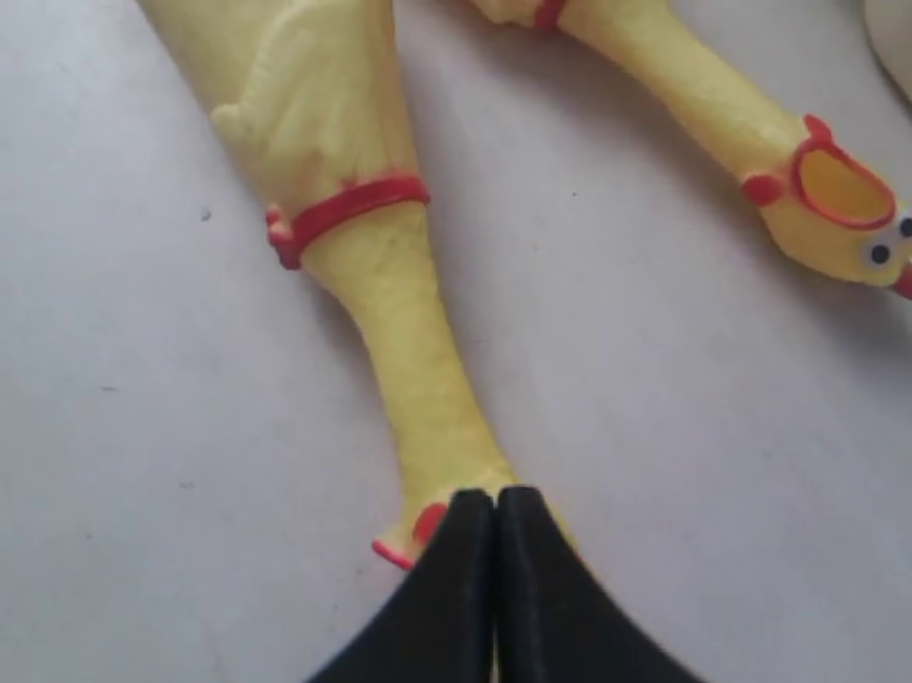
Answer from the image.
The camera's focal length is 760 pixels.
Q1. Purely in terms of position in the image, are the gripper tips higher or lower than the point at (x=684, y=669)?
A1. The gripper tips are higher in the image.

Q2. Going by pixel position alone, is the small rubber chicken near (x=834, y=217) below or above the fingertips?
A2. In the photo, the small rubber chicken near (x=834, y=217) is above the fingertips.

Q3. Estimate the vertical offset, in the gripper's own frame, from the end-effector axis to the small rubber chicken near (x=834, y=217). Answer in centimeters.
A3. Move the gripper 2.3 cm up.

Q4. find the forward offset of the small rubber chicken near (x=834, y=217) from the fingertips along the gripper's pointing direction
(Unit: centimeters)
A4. Looks like 14.1 cm.

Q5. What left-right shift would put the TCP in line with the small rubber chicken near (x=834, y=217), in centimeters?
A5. About 11.0 cm to the right.

